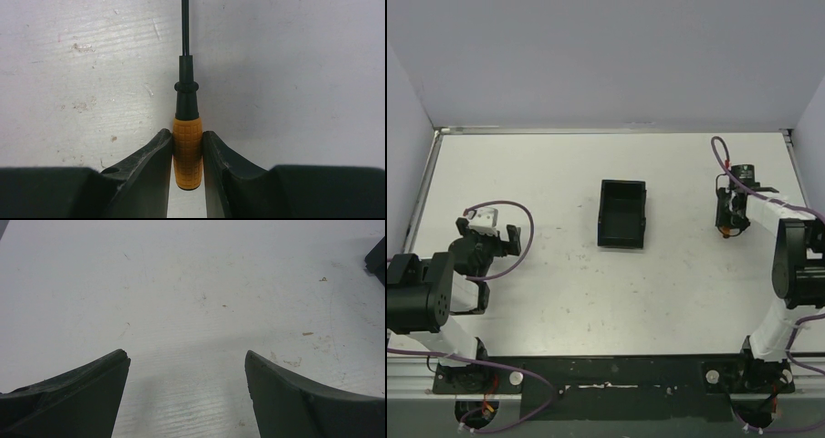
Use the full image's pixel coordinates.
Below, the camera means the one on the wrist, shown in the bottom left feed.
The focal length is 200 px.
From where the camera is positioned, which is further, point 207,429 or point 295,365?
point 295,365

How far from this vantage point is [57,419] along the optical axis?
68 millimetres

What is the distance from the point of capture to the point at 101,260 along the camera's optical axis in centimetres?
27.6

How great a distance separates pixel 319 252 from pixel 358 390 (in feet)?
0.655

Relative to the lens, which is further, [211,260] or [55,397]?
[211,260]

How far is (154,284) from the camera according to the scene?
0.254m

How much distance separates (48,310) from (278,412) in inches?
10.40

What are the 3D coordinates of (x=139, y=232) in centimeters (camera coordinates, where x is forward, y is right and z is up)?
(30.7, -8.2, 15.5)

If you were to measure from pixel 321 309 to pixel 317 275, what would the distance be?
5.7 cm

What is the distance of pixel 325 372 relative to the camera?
195mm

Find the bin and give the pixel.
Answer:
(376, 260)

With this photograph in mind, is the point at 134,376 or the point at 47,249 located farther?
the point at 47,249

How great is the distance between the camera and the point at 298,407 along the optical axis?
7.8 cm

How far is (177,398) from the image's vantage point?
18.4 cm

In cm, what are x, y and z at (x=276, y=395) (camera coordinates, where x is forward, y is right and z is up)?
(9.7, 4.2, -3.2)

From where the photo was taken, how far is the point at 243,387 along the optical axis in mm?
189

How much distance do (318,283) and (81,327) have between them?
0.298m

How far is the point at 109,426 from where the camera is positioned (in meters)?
0.114
